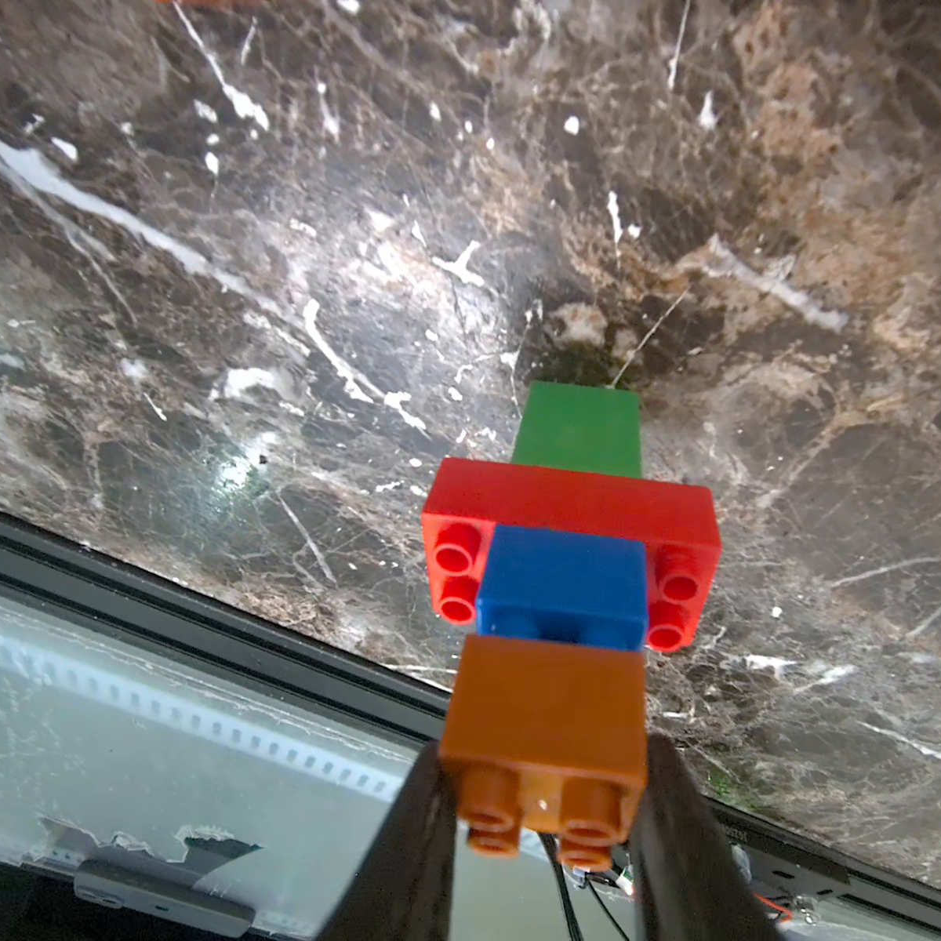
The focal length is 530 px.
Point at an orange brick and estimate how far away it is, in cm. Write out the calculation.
Position in the image: (542, 742)
Opposite edges: (442, 739), (646, 764)
Size in pixels = sqrt((646 - 442)^2 + (764 - 739)^2) = 206 px
Actual size ≈ 3.2 cm
Distance from the camera = focal length * actual size / size in pixels = 530 * 3.2 / 206 = 8.2 cm
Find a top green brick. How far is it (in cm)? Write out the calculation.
Position in the image: (578, 429)
Opposite edges: (521, 422), (639, 435)
Size in pixels = sqrt((639 - 521)^2 + (435 - 422)^2) = 119 px
Actual size ≈ 3.2 cm
Distance from the camera = focal length * actual size / size in pixels = 530 * 3.2 / 119 = 14.3 cm
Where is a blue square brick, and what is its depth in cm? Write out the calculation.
Position in the image: (562, 583)
Opposite edges: (483, 578), (646, 597)
Size in pixels = sqrt((646 - 483)^2 + (597 - 578)^2) = 164 px
Actual size ≈ 3.2 cm
Distance from the camera = focal length * actual size / size in pixels = 530 * 3.2 / 164 = 10.3 cm
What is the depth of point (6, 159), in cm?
13.7
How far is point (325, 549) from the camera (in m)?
0.21
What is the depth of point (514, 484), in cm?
12.1
